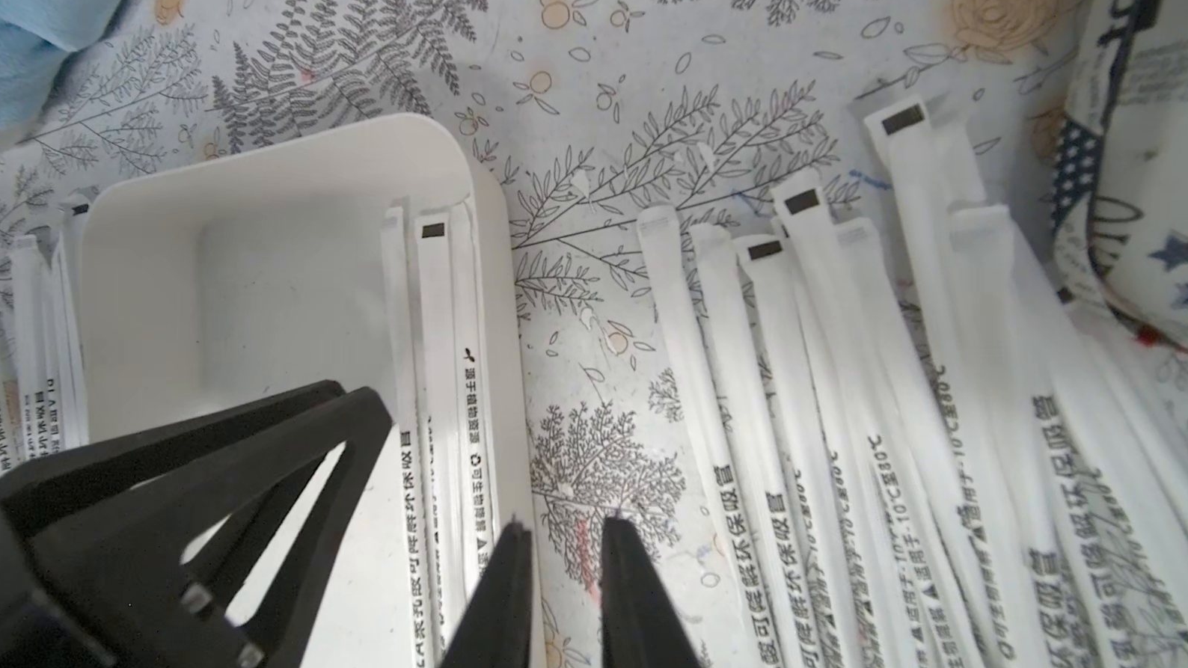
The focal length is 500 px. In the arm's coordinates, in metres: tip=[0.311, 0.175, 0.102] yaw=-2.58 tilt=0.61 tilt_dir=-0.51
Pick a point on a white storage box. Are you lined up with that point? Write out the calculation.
White storage box: pixel (231, 282)
Where the gripper would land, going straight down: (645, 431)
Offset right in the image ≈ -0.193 m
Offset up in the image ≈ 0.050 m
Image right, in the arm's axes = (cos(yaw), sin(yaw)) = (cos(-2.58), sin(-2.58)) = (-0.846, -0.533)
Image up, in the arm's axes = (-sin(yaw), cos(yaw)) = (0.533, -0.846)
Move = offset right · image right + offset up · image up = -0.193 · (-0.846, -0.533) + 0.050 · (0.533, -0.846) = (0.190, 0.061) m
Goal = tip + move = (0.311, 0.175) + (0.190, 0.061) = (0.501, 0.236) m
Distance to move = √(0.190² + 0.061²) = 0.200 m
Lined up (within 0.02 m)? 0.200 ≥ 0.02, so no
